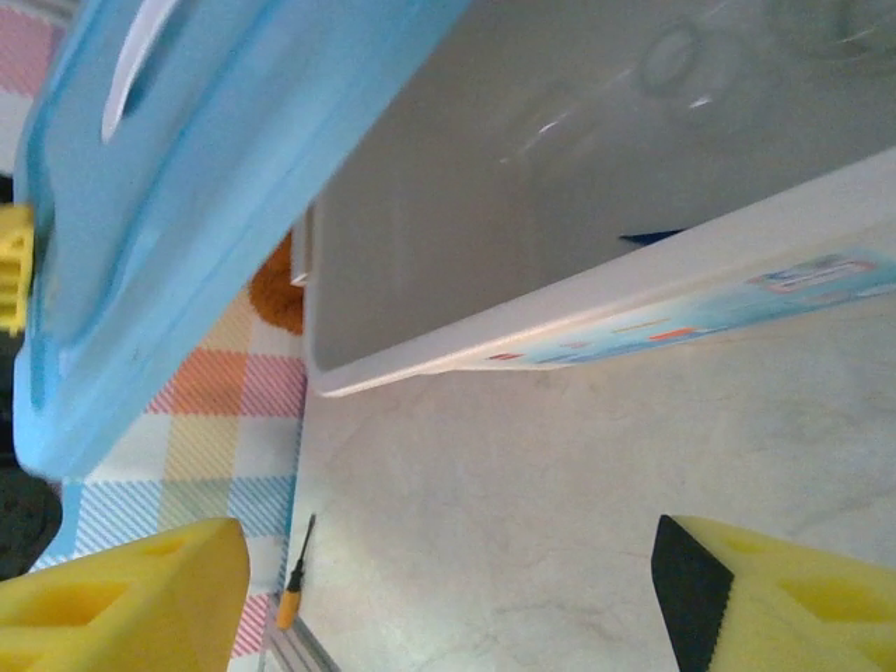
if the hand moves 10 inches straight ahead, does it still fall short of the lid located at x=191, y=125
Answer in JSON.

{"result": false}

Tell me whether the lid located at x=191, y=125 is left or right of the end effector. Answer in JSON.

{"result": "left"}

